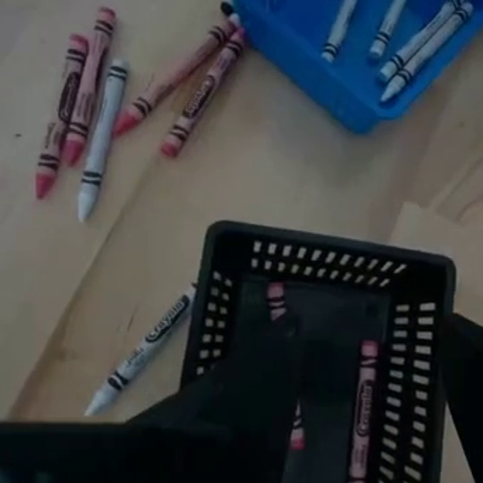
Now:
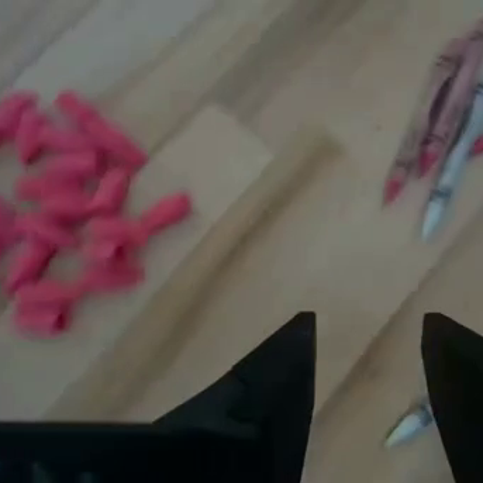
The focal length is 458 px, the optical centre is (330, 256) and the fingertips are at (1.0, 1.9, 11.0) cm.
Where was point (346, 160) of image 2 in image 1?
out of view
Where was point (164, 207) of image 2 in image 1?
out of view
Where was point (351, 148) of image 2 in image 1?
out of view
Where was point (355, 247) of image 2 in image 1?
[17, 245]
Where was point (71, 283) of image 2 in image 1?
out of view
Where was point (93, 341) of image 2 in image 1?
out of view
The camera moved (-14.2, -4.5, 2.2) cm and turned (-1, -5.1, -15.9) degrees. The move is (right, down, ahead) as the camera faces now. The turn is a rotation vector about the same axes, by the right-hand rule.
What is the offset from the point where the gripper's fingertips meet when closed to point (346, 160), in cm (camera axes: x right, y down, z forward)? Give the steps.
Match in image 1: out of view, so can't triangulate
Depth by eye ≈ 22.4 cm
Right of the camera = (x - centre x) · depth / focal length = (346 - 330) · 22.4 / 458 = 0.8 cm
Down from the camera = (y - centre y) · depth / focal length = (160 - 256) · 22.4 / 458 = -4.7 cm
Offset = (right, down, depth) - fingertips = (0.8, -4.7, 22.4) - (1.0, 1.9, 11.0) = (-0.2, -6.6, 11.4) cm
If I closed now, would that point be between the fingertips? no
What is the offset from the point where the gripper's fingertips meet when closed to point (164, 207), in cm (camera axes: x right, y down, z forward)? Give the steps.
Match in image 1: out of view, so can't triangulate
Depth by eye ≈ 20.5 cm
Right of the camera = (x - centre x) · depth / focal length = (164 - 330) · 20.5 / 458 = -7.4 cm
Down from the camera = (y - centre y) · depth / focal length = (207 - 256) · 20.5 / 458 = -2.2 cm
Offset = (right, down, depth) - fingertips = (-7.4, -2.2, 20.5) - (1.0, 1.9, 11.0) = (-8.4, -4.1, 9.5) cm
If I closed now, would that point be between the fingertips? no
